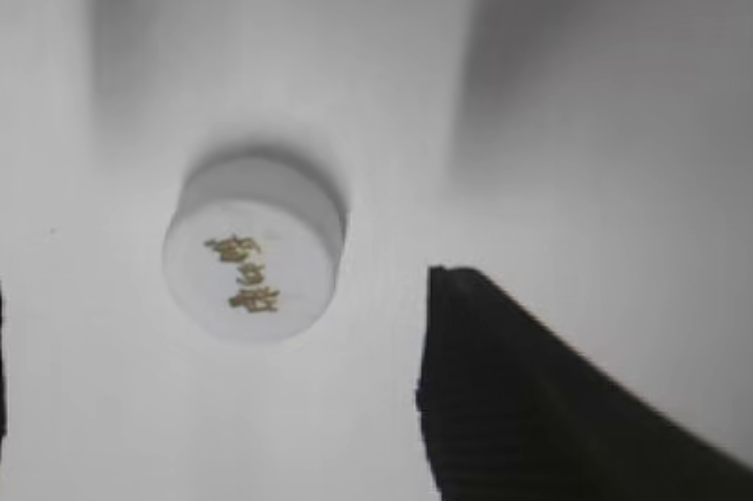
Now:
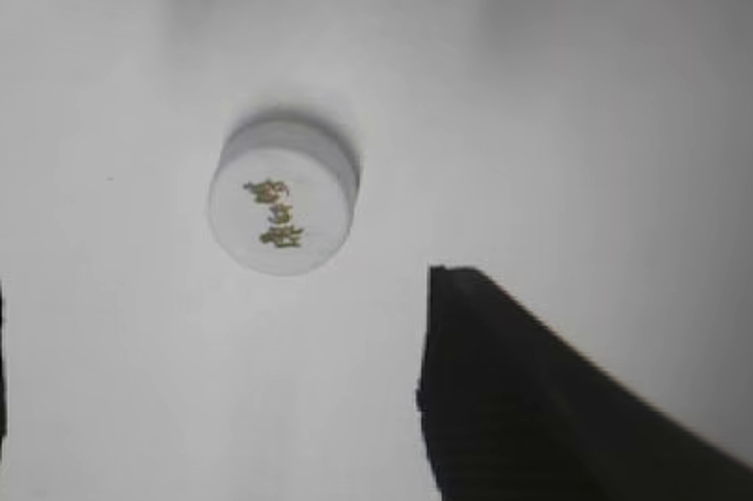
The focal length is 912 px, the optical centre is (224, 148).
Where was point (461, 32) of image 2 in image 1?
[463, 50]
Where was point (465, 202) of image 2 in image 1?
[473, 247]
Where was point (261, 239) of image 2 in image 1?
[230, 303]
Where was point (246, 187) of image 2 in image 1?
[208, 244]
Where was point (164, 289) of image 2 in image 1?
[126, 346]
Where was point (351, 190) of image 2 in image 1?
[335, 244]
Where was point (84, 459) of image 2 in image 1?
out of view
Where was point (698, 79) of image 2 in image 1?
out of view
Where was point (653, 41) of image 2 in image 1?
[703, 57]
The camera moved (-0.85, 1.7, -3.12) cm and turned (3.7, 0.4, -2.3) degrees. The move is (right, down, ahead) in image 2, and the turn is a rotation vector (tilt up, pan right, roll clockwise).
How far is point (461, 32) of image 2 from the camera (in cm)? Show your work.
Same point in image 1: (463, 50)
Lens distortion: small
Corrected for the turn = (463, 50) rotated by (-3.7, -0.4, 2.3) degrees = (458, 119)
Disparity in y = 119 - 32 = 87 px
Pixels from centre = 119 - 148 = -29 px
Depth = (focal length * move down - pixels from centre * move ahead) / disparity = (912 * 1.7 - (-29) * (-3.12)) / 87 = (1550.4 - 90.48) / 87 = 1459.92 / 87 = 16.8 cm
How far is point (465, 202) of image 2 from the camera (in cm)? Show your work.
Same point in image 1: (473, 247)
Lens distortion: small
Corrected for the turn = (473, 247) rotated by (-3.7, -0.4, 2.3) degrees = (463, 317)
Disparity in y = 317 - 202 = 115 px
Pixels from centre = 317 - 148 = 169 px
Depth = (focal length * move down - pixels from centre * move ahead) / disparity = (912 * 1.7 - 169 * (-3.12)) / 115 = (1550.4 - (-527.28)) / 115 = 2077.68 / 115 = 18.1 cm
